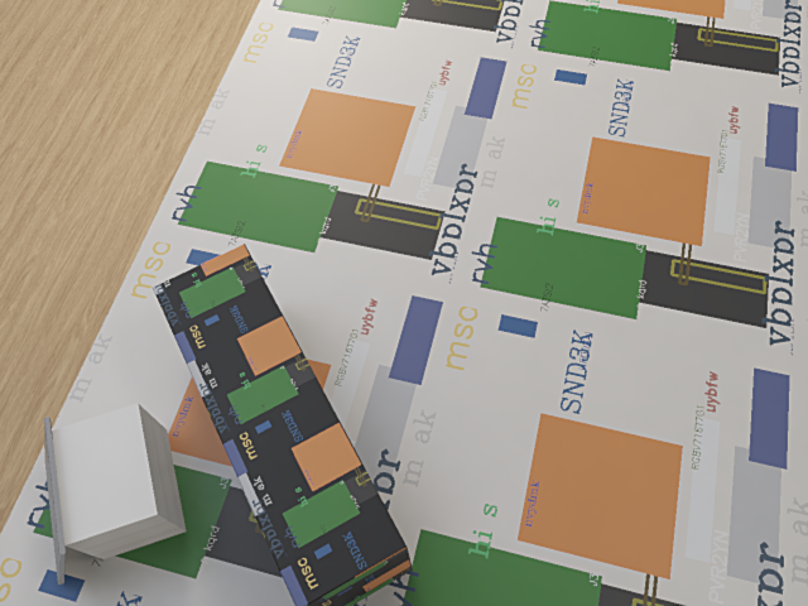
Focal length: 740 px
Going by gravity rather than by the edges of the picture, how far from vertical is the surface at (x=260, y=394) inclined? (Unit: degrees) 90 deg.
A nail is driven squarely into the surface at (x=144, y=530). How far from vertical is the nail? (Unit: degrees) 90 deg.
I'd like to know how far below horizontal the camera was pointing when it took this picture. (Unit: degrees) 63 deg.
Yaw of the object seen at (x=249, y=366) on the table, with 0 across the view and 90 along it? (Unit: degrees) 61 deg.
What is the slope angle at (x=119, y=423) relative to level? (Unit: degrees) 0 deg.
